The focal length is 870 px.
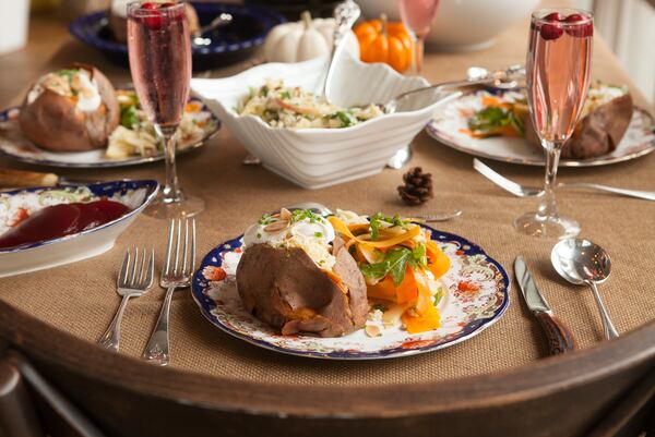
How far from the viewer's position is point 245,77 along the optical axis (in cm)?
153

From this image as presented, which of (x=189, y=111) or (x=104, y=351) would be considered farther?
(x=189, y=111)

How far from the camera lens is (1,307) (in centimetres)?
62

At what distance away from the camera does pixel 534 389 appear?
528mm

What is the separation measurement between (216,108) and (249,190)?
138 millimetres

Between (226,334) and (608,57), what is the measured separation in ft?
4.68

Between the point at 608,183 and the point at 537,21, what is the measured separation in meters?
0.35

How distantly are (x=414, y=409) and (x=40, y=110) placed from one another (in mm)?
1108

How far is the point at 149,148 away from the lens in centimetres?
148

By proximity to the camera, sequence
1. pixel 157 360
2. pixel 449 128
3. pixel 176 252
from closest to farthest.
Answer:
pixel 157 360 < pixel 176 252 < pixel 449 128

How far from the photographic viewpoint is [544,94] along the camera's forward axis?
1172mm

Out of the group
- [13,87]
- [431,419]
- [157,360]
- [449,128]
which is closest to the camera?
[431,419]

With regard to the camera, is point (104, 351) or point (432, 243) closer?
point (104, 351)

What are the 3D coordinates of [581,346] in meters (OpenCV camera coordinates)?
(0.27, 0.13, 0.92)

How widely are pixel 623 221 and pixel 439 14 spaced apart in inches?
39.5

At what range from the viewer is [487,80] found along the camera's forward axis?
1478 millimetres

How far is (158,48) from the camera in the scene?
1.24 meters

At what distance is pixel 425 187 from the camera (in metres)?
1.30

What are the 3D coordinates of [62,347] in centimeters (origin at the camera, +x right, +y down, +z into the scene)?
(-17, 8, 58)

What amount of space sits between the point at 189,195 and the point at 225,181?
7 cm

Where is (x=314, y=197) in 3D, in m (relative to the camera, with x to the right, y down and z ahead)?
(-0.02, -0.03, 1.34)

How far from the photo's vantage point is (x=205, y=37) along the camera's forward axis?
7.30ft

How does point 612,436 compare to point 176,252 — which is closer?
point 612,436
